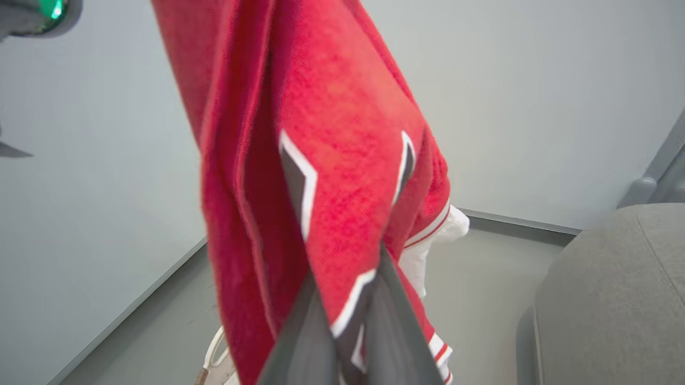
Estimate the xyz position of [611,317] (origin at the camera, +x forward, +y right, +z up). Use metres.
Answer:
(0.249, 0.271, -0.128)

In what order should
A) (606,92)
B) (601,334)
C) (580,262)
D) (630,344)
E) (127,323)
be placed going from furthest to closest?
(127,323), (606,92), (580,262), (601,334), (630,344)

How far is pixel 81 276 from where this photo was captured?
445 millimetres

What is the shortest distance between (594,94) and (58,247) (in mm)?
958

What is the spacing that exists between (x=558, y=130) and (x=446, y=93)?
229 millimetres

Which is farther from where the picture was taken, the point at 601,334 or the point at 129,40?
the point at 129,40

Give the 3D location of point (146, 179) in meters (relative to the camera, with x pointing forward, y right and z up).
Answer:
(0.525, -0.397, 0.023)

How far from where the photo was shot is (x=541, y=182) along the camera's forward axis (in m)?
0.573

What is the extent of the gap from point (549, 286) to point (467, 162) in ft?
1.017

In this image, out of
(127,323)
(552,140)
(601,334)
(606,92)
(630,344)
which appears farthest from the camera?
(127,323)

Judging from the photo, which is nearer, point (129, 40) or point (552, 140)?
point (129, 40)

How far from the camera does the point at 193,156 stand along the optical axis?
61.2cm

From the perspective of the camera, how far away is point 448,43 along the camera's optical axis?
0.496 metres

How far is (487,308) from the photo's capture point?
54.6 cm

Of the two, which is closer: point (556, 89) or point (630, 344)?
point (630, 344)

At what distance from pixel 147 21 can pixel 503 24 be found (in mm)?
646

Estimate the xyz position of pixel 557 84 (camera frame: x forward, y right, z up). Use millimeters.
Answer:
(466, 394, 195)

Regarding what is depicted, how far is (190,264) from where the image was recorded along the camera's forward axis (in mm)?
724

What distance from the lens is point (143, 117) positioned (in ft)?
1.635

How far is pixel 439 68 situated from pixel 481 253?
0.458 meters

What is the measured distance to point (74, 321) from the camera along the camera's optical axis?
0.444 meters

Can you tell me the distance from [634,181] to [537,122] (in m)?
0.231

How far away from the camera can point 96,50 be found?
40.9 cm
